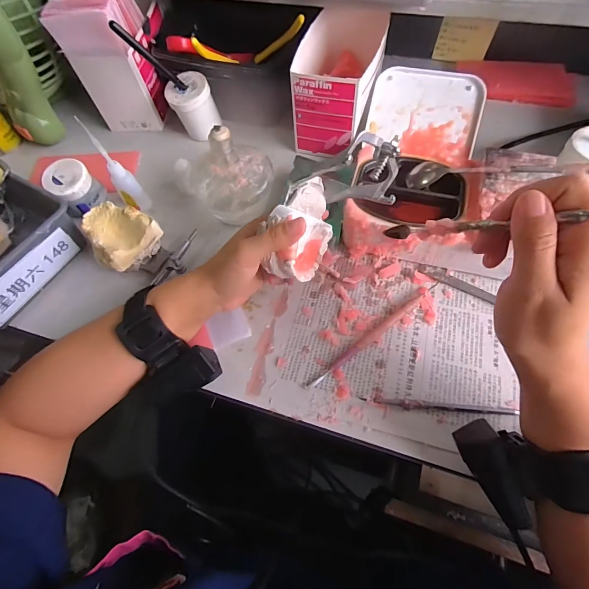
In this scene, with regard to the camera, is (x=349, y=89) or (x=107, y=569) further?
(x=349, y=89)

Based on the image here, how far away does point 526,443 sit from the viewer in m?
0.241

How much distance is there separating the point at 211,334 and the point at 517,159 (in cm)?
35.3

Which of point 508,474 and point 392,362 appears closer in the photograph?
point 508,474

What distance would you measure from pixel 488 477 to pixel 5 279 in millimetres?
463

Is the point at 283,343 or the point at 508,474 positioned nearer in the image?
the point at 508,474

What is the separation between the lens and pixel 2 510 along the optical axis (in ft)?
0.762

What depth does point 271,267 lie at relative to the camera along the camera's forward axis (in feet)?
0.982

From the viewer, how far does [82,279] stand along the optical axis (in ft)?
1.244

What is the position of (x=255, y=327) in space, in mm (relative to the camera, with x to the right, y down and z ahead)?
(-40, 34, 347)

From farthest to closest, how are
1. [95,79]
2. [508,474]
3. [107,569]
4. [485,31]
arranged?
[485,31]
[95,79]
[107,569]
[508,474]

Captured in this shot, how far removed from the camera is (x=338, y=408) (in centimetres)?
30.5

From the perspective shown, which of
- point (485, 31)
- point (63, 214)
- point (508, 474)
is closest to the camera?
point (508, 474)

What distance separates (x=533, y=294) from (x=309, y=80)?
326 mm

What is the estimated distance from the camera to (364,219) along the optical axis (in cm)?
33.4

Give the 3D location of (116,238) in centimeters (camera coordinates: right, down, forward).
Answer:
(-19.4, -6.1, 36.3)

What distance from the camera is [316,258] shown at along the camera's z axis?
31.0 centimetres

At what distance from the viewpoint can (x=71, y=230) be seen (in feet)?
1.240

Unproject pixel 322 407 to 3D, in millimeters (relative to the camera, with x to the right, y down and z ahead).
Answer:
(25, 103, 307)

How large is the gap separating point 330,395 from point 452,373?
0.116 meters

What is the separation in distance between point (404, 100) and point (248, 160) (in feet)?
0.674

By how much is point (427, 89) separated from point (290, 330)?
0.328 meters

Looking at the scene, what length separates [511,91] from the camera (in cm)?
48.3
